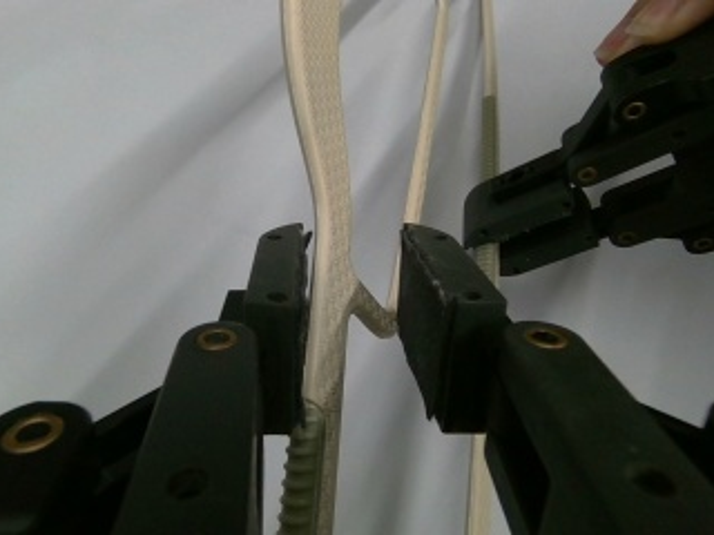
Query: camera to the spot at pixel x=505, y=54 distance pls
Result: 29 cm.
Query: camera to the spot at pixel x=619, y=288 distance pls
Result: 24 cm.
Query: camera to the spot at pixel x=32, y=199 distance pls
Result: 17 cm.
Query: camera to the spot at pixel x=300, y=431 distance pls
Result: 9 cm.
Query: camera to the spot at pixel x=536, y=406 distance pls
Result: 7 cm.
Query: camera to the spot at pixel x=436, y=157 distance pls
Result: 24 cm.
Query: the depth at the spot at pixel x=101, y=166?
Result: 18 cm.
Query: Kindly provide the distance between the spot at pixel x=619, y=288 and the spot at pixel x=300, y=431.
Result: 20 cm.
